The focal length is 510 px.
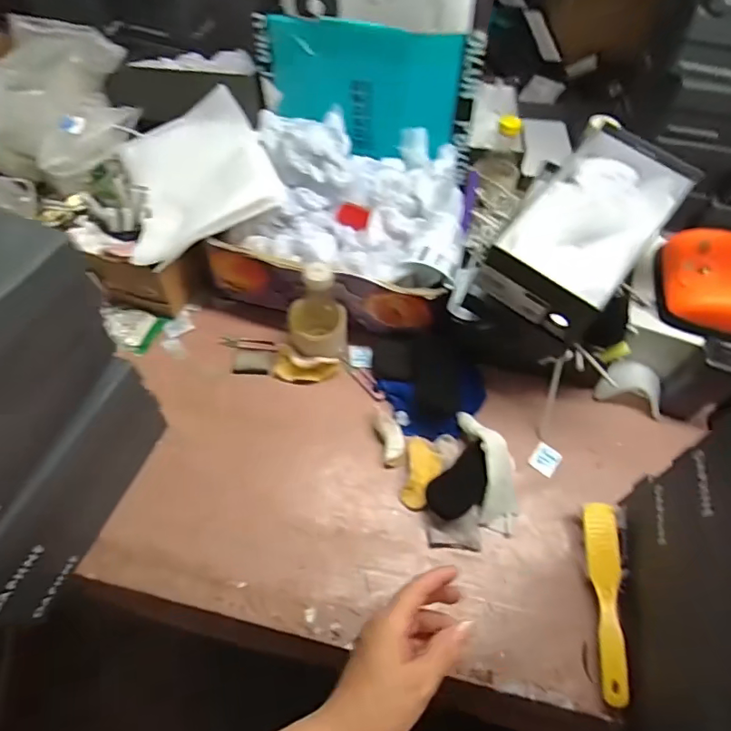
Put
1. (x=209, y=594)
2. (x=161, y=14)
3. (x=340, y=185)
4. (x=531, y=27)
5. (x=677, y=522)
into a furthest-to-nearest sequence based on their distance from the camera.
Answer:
(x=531, y=27) → (x=161, y=14) → (x=340, y=185) → (x=209, y=594) → (x=677, y=522)

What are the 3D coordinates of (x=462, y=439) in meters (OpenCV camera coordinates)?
(0.141, 0.108, 0.754)

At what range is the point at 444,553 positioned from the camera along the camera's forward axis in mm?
673

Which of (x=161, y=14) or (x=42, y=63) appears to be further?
(x=161, y=14)

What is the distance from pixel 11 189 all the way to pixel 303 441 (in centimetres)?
66.5

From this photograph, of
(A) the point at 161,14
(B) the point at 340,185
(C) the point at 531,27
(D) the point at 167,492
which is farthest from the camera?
(C) the point at 531,27

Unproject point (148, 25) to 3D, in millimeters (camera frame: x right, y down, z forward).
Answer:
(-439, -687, 1041)

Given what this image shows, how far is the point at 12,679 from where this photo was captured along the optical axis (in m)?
1.097

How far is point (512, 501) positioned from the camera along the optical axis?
0.722 meters

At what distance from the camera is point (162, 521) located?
2.256 feet

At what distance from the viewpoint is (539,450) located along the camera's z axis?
76.8 cm

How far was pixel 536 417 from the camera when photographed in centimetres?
80.7

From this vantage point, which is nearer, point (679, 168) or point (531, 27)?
point (679, 168)

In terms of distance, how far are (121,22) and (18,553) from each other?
102.6 cm

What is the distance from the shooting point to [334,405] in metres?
0.802

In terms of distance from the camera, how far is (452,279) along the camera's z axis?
735 mm

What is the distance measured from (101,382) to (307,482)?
0.305m

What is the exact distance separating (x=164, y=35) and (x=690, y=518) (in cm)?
125.2

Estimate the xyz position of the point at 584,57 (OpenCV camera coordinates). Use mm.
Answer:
(958, -1347, 2252)

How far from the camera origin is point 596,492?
74.2cm

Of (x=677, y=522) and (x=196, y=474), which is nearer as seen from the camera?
(x=677, y=522)

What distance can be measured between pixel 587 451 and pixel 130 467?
646 mm

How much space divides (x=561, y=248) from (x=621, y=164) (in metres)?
0.155
